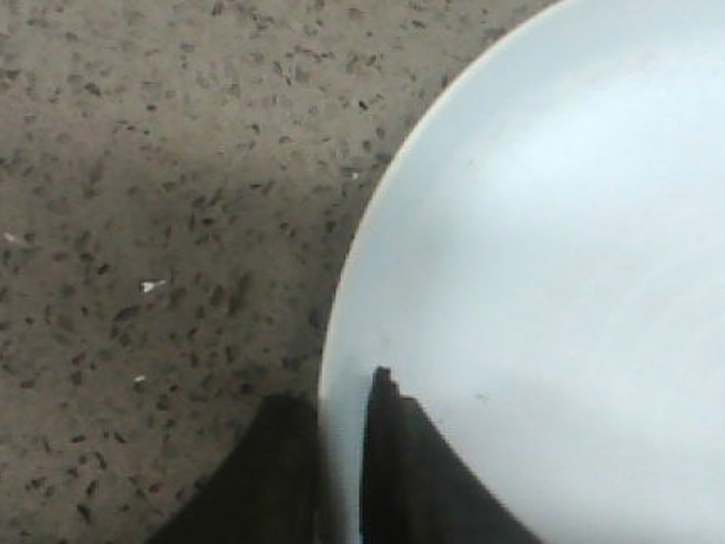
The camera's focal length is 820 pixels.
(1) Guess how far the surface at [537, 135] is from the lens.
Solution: Approx. 16.1 cm
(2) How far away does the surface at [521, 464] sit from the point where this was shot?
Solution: Approx. 14.8 cm
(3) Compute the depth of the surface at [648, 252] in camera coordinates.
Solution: Approx. 16.2 cm
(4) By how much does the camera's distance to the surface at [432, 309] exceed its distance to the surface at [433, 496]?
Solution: Approx. 6.0 cm
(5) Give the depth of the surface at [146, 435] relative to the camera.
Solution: Approx. 13.5 cm
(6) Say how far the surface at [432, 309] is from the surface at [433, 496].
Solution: Approx. 6.3 cm
